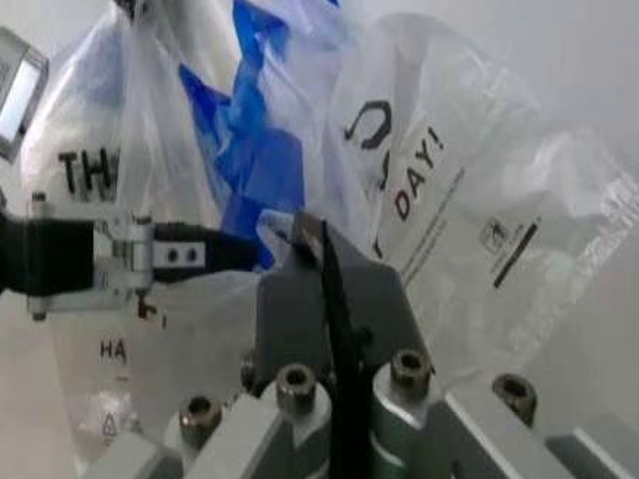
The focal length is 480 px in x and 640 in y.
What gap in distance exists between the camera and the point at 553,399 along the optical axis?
47.3 cm

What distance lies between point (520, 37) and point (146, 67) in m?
0.30

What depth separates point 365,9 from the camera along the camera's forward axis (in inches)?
15.79

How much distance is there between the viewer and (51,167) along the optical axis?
42.2 centimetres

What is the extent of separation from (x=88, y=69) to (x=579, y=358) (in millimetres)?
489

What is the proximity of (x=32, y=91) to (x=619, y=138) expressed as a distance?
0.42 m

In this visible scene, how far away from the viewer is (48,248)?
0.668ft

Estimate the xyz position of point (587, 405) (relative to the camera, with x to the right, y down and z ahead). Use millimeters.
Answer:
(249, 117, 471)

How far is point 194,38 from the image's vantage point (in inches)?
14.84

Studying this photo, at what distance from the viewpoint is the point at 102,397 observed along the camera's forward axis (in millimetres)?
470

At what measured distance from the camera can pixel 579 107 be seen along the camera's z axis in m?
0.40

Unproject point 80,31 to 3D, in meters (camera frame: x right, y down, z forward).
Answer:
(-0.228, -0.149, 0.434)

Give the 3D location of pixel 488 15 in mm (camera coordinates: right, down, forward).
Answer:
(132, -133, 393)

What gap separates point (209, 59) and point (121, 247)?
187 millimetres

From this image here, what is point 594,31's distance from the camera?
0.39 metres

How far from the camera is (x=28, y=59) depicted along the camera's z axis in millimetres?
209

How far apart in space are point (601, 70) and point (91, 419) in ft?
1.72

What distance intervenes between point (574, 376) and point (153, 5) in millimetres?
446
